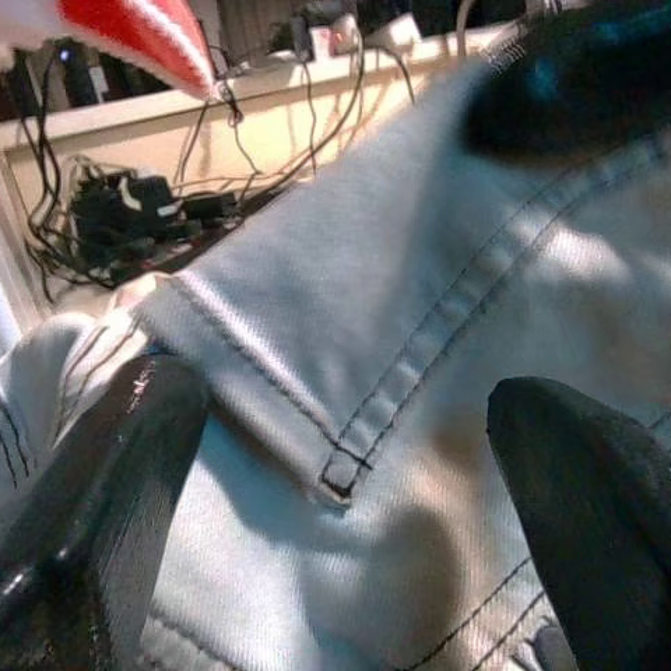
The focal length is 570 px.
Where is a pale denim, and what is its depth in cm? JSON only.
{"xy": [347, 537], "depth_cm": 10.6}
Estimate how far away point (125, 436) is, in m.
0.073
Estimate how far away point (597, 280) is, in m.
0.116
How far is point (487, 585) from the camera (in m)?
0.104
